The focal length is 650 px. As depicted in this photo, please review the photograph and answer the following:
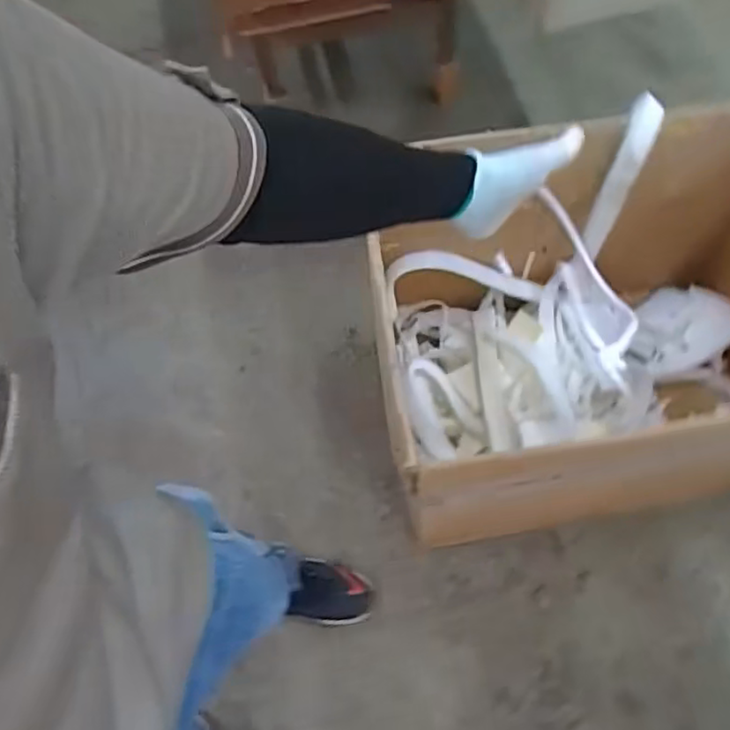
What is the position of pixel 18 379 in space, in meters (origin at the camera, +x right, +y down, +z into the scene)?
(-0.107, 0.004, 0.217)

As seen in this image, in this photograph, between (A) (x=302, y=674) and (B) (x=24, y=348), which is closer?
(B) (x=24, y=348)

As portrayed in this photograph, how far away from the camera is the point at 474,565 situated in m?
1.31

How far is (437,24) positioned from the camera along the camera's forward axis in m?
1.50

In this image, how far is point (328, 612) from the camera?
1.25m

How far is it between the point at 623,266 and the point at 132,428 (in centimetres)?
106.8

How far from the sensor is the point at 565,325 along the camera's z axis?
1.27m

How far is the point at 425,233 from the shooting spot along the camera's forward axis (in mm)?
1142

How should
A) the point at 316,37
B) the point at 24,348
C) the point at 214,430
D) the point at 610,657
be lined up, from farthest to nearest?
the point at 316,37, the point at 214,430, the point at 610,657, the point at 24,348

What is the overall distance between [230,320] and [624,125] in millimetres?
944

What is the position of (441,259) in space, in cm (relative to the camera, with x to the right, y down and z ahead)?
(14.8, -20.0, 119.9)

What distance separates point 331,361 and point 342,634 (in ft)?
1.83

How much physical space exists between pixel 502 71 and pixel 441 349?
0.79m

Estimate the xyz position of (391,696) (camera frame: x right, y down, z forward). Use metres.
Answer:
(0.057, 0.603, 1.232)

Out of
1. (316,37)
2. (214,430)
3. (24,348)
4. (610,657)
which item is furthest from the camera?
(316,37)

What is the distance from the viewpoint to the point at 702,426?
0.74 meters

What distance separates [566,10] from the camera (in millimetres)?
1012

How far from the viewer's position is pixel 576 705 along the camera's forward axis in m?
1.21

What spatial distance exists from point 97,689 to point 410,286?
3.537 feet

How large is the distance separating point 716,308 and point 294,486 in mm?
973

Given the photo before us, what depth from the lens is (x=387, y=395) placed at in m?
0.81

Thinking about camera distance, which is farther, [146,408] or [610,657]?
[146,408]

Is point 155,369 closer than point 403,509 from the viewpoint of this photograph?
No
